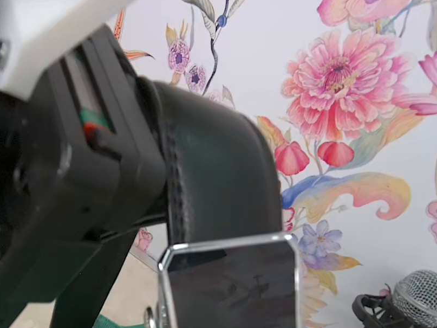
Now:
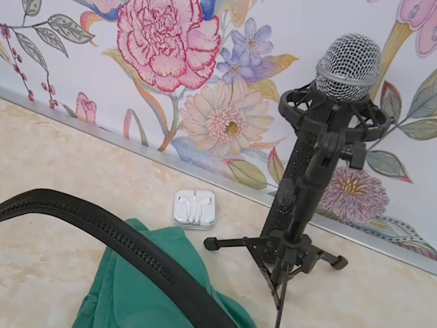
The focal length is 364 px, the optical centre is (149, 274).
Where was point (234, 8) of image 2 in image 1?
[311, 208]
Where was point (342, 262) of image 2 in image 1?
out of view
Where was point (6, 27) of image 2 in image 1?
hidden
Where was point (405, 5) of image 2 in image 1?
out of view
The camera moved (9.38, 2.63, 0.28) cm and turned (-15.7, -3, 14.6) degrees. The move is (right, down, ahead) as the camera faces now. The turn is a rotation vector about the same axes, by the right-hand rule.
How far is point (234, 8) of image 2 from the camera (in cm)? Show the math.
In image 1: (311, 208)
Lens distortion: small, but non-square pixels can throw off triangulation
Depth by eye ≈ 40.7 cm
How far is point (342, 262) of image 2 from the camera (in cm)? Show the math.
In image 1: out of view, so can't triangulate
Depth by eye ≈ 44.1 cm
